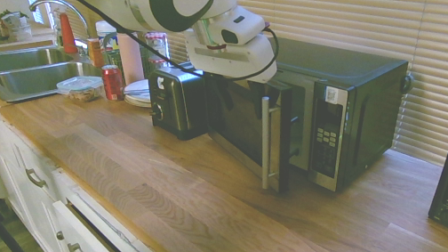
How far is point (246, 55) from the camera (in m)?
0.597
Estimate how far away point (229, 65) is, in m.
0.639
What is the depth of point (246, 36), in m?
0.555
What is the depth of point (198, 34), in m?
0.592
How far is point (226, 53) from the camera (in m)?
0.628
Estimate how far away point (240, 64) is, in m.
0.619
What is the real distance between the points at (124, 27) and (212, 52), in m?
0.159
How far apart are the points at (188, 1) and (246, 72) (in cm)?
16.6
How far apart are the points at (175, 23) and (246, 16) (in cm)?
13.6
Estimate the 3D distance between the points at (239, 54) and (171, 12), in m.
0.155
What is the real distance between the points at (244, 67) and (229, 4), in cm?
10.3
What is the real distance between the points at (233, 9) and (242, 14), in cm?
1.7
